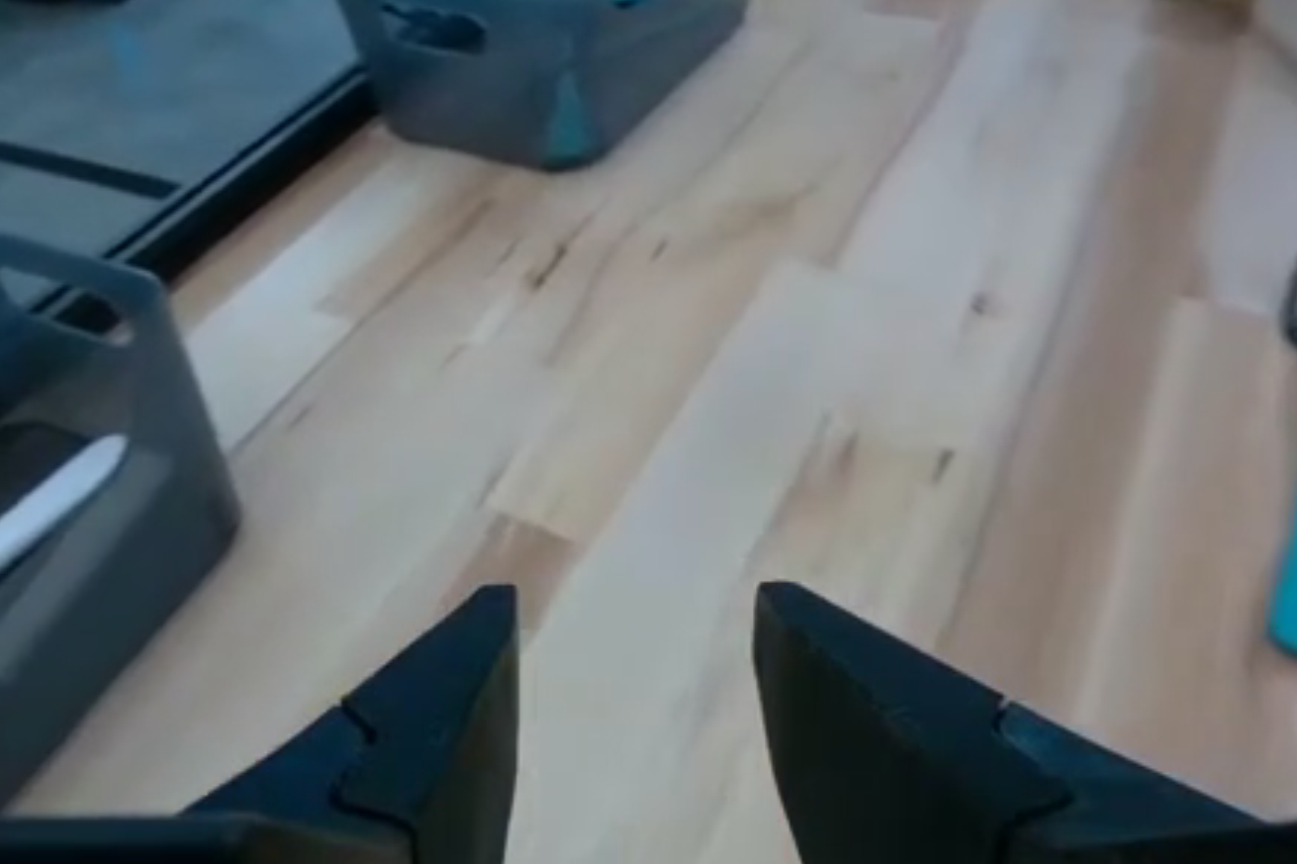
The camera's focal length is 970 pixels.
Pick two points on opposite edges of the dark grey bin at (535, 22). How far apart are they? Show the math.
Actual size ~ 17.4 cm
Opposite edges: (357, 43), (719, 43)
Size in the image = 719 - 357 = 362 px
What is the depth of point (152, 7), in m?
2.84
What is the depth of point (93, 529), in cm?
24.3
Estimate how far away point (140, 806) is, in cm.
24.3
